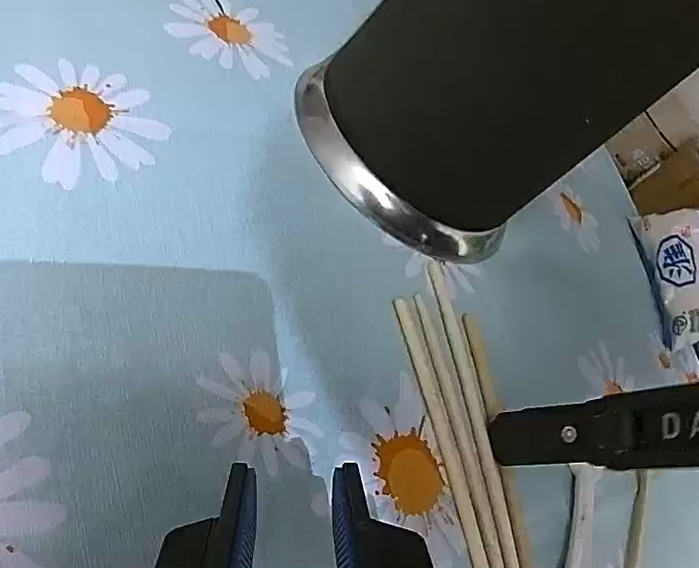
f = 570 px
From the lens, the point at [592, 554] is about 0.204 m away.
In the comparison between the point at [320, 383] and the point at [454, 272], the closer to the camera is the point at [320, 383].
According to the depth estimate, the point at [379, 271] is 0.211 m from the camera.
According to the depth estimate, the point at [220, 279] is 0.169 m from the camera.
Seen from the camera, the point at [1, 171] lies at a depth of 0.143 m.
